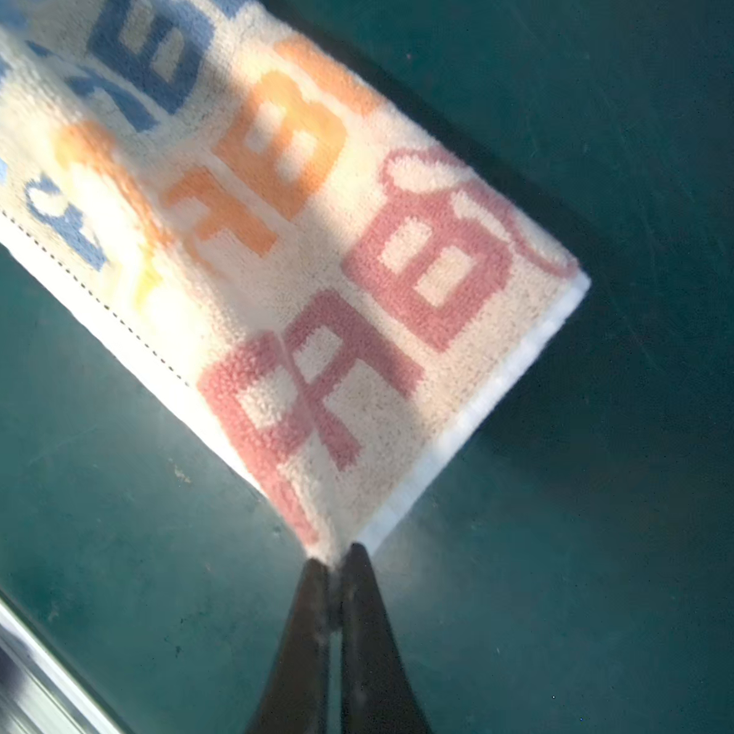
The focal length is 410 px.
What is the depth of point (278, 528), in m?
0.176
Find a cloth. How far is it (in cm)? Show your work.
Pixel: (295, 265)
Edge pixels: (66, 305), (321, 50)
Size in pixels = sqrt((321 - 66)^2 + (305 - 50)^2) = 361 px
Real size: about 13.4 cm
Depth = focal length * real size / size in pixels = 410 * 13.4 / 361 = 15.2 cm
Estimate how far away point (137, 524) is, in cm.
19.4
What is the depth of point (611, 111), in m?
0.133
